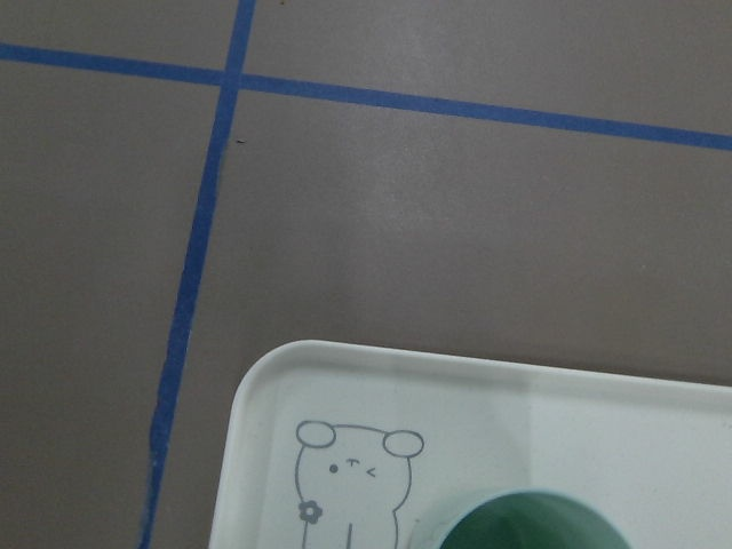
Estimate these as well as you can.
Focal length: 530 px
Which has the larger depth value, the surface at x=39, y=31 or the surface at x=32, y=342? The surface at x=39, y=31.
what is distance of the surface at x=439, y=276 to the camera About 279 millimetres.
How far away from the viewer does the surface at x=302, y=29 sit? About 314 millimetres.
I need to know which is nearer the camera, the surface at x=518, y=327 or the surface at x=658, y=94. The surface at x=518, y=327.
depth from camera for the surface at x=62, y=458 About 242 millimetres.
